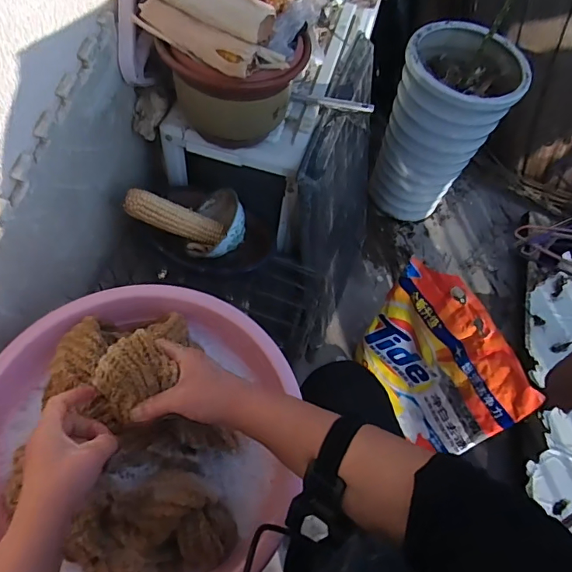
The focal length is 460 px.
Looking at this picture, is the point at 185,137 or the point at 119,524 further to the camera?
the point at 185,137

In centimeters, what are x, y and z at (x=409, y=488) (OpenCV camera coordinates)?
(8.8, 14.5, 33.3)

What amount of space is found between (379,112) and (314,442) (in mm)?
1357

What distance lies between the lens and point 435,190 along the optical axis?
1254 millimetres

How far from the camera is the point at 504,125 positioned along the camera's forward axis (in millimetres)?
1401

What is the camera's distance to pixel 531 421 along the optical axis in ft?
3.49

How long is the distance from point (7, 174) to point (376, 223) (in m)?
1.02

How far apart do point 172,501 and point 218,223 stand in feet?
1.40

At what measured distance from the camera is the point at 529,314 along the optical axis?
122.7cm

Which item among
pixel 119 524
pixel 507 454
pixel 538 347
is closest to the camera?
pixel 119 524

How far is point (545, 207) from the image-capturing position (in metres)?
1.43

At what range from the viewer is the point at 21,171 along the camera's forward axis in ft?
1.72

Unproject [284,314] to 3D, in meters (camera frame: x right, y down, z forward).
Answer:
(-0.003, 0.062, 1.011)

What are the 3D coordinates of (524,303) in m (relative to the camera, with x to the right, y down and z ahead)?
(0.643, 0.047, 1.255)

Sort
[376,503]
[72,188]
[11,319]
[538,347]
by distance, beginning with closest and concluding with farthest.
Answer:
[376,503] < [11,319] < [72,188] < [538,347]

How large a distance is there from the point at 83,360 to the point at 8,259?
0.15m

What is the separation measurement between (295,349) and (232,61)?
2.250ft

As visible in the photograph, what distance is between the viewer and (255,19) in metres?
0.51

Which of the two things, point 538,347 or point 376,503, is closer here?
point 376,503

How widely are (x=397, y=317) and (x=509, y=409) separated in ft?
0.90

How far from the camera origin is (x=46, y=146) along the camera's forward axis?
0.55m

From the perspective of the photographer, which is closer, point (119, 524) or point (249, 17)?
point (119, 524)

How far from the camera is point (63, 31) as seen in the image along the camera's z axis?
538 millimetres
